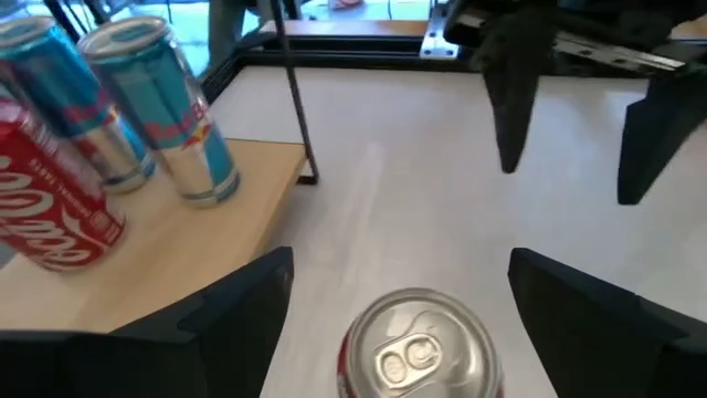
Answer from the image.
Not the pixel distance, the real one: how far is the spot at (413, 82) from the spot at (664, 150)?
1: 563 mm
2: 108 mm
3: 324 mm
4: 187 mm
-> 3
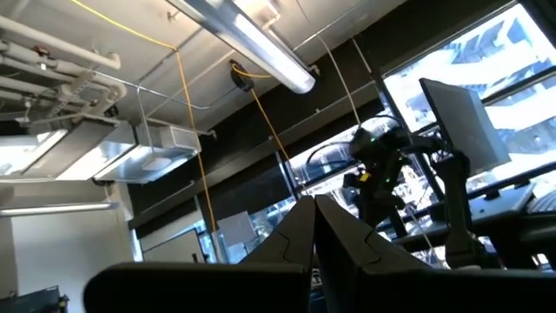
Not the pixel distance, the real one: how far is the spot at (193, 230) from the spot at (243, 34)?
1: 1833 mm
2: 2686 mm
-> 2
